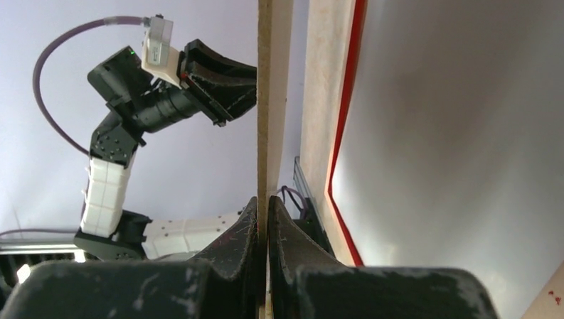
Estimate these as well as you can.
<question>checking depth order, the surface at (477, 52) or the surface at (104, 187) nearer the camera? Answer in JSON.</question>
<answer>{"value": "surface at (477, 52)"}</answer>
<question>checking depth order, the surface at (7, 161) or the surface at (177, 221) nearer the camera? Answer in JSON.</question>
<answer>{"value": "surface at (177, 221)"}</answer>
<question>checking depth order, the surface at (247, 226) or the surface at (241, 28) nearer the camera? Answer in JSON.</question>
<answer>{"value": "surface at (247, 226)"}</answer>
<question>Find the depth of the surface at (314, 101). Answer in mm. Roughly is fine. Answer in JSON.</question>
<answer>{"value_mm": 656}</answer>
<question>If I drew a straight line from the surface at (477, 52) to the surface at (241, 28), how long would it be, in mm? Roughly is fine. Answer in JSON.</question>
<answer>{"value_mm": 668}</answer>
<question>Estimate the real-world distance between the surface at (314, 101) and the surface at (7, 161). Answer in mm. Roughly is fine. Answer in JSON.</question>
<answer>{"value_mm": 868}</answer>
